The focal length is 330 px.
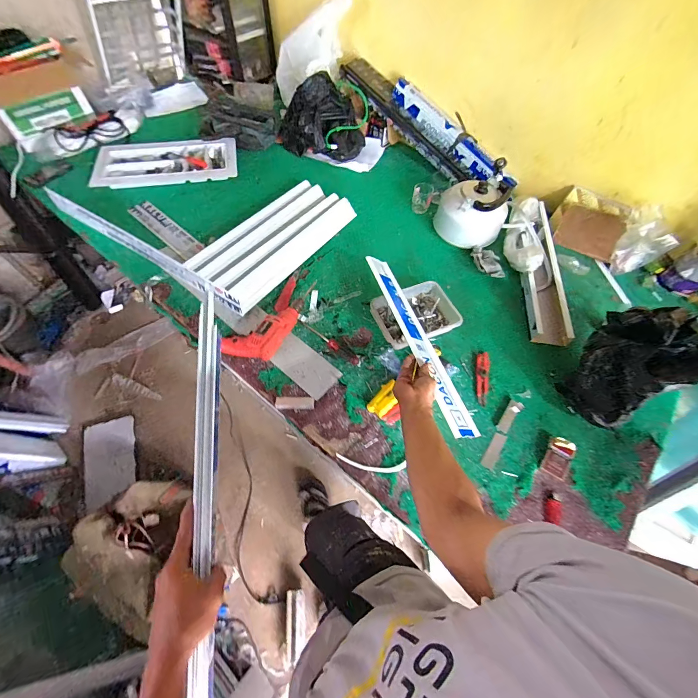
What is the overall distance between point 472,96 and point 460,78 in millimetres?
84

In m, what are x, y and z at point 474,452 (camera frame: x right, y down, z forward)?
(0.296, 0.244, 0.781)

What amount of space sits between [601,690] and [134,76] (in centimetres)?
224.3

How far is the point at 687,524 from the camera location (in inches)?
54.05

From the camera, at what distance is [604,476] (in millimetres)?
781

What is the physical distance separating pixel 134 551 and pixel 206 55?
6.776 feet

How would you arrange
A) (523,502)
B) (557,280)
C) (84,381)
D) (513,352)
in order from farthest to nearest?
1. (84,381)
2. (557,280)
3. (513,352)
4. (523,502)

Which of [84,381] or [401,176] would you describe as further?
[84,381]

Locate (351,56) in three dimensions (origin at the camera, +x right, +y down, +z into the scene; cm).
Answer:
(1.0, -110.8, 125.9)

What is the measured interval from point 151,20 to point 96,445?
1.84 m

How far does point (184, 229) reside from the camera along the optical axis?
1136 millimetres

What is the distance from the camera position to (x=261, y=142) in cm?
134.3

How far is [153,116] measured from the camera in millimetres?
1457

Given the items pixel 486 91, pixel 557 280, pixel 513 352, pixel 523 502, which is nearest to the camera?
pixel 523 502

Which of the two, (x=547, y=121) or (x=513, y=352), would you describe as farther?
(x=547, y=121)

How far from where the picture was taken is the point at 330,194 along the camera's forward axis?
121.5 cm

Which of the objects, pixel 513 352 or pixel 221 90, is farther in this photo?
pixel 221 90

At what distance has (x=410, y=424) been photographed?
0.58 meters

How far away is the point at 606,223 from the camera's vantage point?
3.508 ft

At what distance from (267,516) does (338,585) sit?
0.78m

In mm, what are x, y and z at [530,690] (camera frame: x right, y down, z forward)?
(103, 194, 189)

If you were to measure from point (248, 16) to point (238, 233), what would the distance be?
1082mm

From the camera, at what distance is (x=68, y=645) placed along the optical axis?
97.0cm
